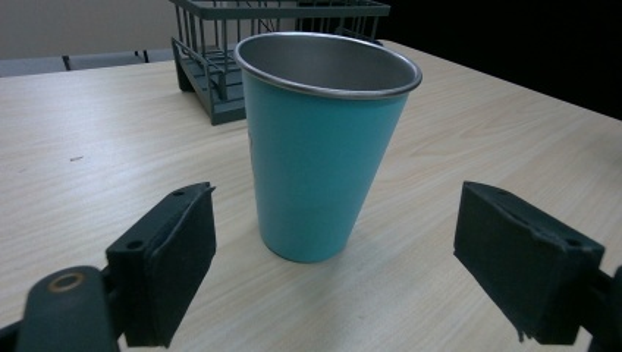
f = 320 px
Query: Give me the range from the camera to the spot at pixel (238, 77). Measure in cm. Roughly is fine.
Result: The camera is 35 cm from the spot at pixel (238, 77).
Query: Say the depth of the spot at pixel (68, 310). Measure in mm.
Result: Estimated at 53 mm.
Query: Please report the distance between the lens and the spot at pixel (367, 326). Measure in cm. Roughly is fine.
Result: 16 cm, roughly.
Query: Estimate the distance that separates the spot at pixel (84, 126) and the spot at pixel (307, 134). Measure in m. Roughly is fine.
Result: ~0.26 m
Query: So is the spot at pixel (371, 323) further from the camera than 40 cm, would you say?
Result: Nope.
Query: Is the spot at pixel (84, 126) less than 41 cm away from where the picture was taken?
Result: Yep.
